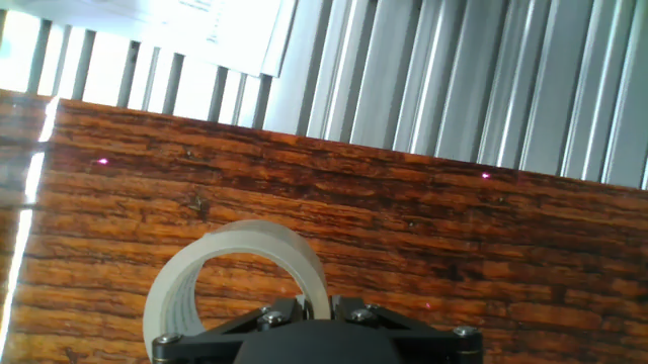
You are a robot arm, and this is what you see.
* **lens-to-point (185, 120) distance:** 408 mm.
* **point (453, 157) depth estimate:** 423 mm.
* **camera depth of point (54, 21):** 402 mm.
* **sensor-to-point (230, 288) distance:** 411 mm.
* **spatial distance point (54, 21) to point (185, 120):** 142 mm.
